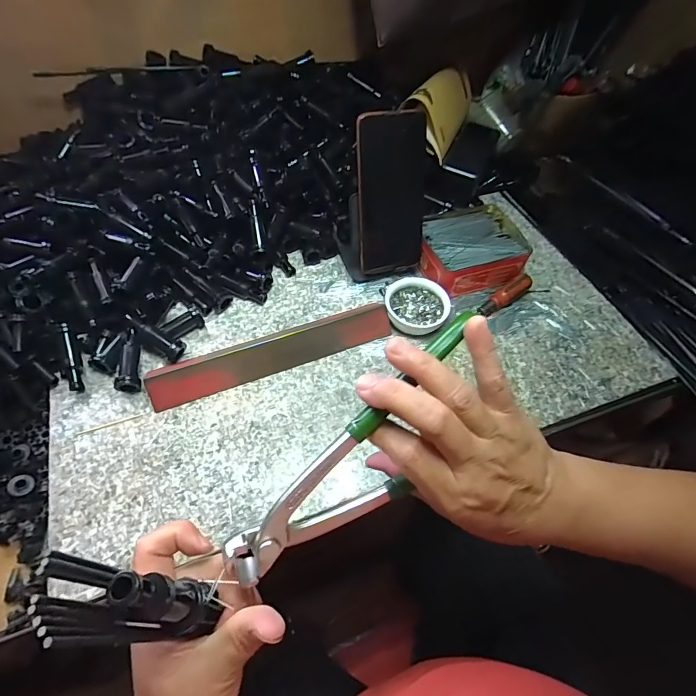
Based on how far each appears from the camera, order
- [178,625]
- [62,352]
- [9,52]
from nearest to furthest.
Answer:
1. [178,625]
2. [62,352]
3. [9,52]

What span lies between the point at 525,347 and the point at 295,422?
0.911ft

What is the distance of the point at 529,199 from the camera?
27.14 inches

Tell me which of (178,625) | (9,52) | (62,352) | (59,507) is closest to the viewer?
(178,625)

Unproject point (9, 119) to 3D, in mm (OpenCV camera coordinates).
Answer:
(-467, -315, 560)

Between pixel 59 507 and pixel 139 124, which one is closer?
pixel 59 507

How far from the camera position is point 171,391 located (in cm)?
41.1

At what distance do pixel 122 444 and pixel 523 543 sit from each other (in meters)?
0.35

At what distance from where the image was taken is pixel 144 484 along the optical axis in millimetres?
363

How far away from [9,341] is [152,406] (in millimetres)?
152

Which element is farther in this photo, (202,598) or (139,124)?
(139,124)

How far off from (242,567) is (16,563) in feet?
0.81

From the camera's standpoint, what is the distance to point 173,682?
0.21 metres

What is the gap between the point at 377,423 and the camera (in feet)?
0.75

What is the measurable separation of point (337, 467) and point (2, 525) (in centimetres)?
29.3

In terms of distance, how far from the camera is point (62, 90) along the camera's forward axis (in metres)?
0.54

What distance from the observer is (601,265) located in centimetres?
56.9

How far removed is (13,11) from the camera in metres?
0.47

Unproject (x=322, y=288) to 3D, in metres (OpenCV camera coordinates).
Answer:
(-0.033, -0.074, 0.510)

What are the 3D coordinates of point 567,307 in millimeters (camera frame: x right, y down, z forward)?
(275, -51, 518)

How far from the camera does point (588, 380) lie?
1.494ft

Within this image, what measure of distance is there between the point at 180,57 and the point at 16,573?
0.63 meters
